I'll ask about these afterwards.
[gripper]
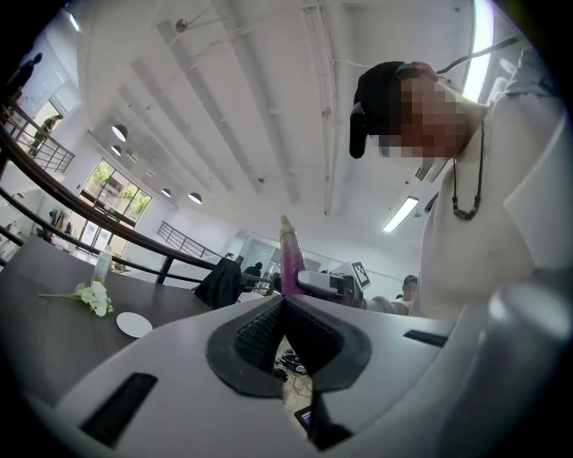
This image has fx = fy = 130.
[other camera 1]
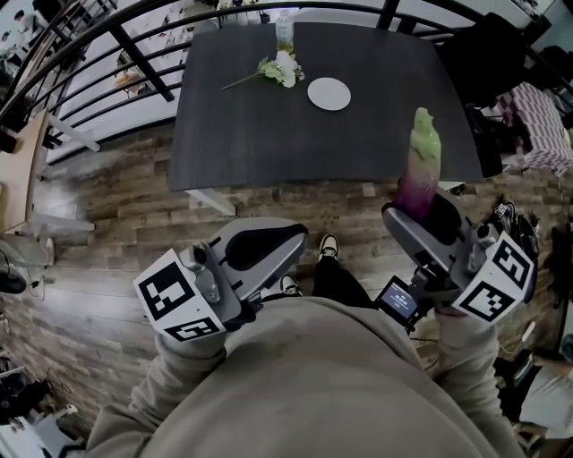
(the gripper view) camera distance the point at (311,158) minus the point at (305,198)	-1.4 m
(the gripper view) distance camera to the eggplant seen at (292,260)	0.2 m
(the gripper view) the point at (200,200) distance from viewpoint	4.2 m
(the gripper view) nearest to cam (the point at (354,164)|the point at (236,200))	The point at (354,164)
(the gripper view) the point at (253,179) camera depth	4.3 m
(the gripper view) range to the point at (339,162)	2.2 m
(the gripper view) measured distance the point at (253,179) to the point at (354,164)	3.2 m
